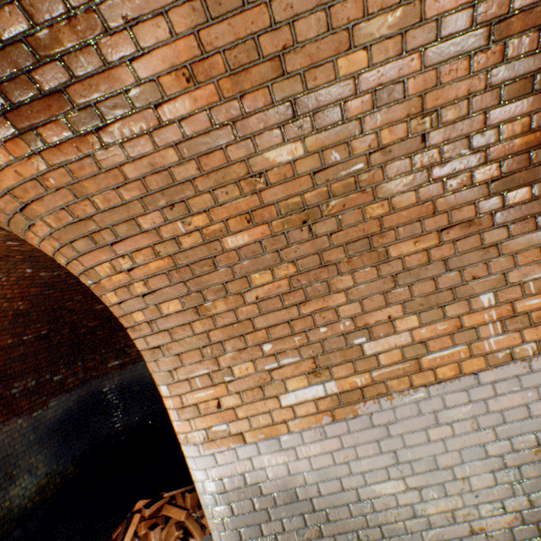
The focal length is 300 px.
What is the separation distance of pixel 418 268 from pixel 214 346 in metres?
1.40

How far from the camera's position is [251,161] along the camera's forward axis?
5.33 feet

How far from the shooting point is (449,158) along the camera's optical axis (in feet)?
5.38

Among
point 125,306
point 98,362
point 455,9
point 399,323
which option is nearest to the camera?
point 455,9

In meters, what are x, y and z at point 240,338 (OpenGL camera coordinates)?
(-0.20, -0.45, -2.02)

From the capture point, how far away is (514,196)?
1705 millimetres

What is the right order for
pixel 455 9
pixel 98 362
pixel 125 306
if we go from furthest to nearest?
1. pixel 98 362
2. pixel 125 306
3. pixel 455 9

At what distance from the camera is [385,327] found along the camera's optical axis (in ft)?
6.26

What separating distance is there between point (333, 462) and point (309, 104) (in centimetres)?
217

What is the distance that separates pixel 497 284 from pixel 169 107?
2.07m

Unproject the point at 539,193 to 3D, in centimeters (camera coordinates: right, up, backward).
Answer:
(154, 44, -169)

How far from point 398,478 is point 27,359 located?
685 cm

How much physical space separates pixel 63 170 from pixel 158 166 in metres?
0.47

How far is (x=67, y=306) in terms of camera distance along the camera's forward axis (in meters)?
6.70

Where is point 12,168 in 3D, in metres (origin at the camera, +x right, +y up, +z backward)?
(-1.29, 0.51, -1.56)

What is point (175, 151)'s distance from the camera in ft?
5.16

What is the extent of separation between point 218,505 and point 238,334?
1.23 meters

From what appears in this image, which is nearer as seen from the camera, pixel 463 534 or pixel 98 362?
pixel 463 534

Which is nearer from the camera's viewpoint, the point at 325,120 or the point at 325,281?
the point at 325,120

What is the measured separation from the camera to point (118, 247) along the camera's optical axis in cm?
185

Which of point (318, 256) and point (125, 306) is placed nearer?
point (318, 256)

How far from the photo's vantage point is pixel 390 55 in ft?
4.53

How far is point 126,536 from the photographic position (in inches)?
134
